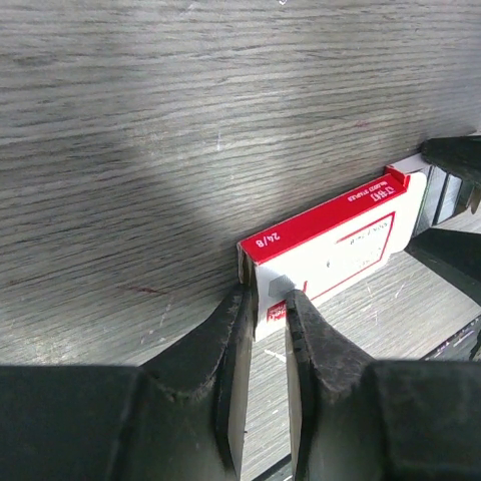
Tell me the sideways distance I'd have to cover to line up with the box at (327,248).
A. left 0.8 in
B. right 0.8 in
B
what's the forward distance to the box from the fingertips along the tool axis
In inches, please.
0.4 in
